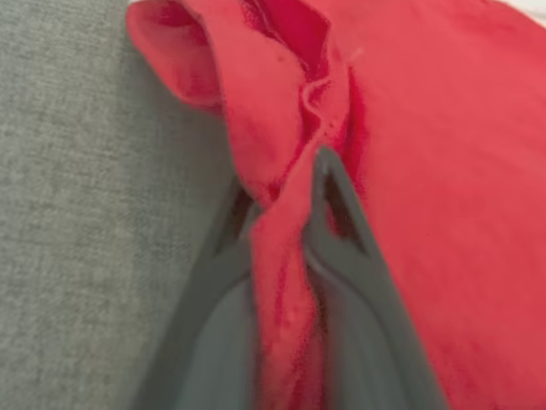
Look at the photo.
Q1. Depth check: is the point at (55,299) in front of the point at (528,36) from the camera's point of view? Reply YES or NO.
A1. YES

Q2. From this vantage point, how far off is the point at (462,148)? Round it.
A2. 13 cm or so.

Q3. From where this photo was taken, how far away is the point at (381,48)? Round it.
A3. The point at (381,48) sits about 14 cm away.

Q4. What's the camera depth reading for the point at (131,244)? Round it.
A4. Its depth is about 12 cm.

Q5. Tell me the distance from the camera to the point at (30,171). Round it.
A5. I'd say 13 cm.

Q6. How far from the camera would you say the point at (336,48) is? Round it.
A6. It's about 14 cm away.

